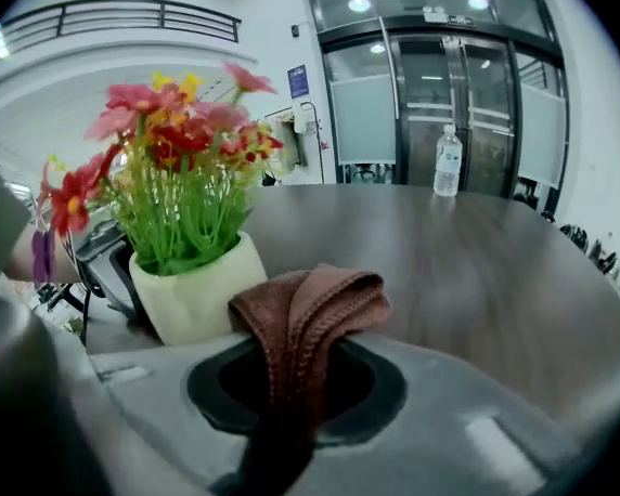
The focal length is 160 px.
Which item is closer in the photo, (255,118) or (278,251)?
(278,251)

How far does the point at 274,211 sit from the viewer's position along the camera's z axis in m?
0.424

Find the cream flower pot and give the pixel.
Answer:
[194,295]

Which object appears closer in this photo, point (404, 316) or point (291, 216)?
point (404, 316)

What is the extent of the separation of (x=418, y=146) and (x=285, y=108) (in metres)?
1.826

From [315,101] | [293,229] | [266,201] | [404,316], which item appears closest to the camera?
[404,316]

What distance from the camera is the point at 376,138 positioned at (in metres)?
1.909

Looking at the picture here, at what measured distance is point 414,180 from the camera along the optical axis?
1.960 meters

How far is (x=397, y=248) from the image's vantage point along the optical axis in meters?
0.217

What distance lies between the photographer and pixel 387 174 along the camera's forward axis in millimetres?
2156

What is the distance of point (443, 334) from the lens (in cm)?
10.6

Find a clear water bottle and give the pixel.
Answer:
(447,162)

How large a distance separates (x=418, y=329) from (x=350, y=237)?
0.168 metres

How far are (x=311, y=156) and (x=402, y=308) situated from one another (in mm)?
2418

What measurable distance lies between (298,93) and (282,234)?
8.206 feet

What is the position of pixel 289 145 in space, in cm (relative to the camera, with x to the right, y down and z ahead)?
(-24.6, -130.4, 186.2)

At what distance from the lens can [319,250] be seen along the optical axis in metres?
0.239

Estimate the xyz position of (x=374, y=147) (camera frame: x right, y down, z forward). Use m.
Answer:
(0.916, -1.395, 1.999)

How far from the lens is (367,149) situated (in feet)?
6.764
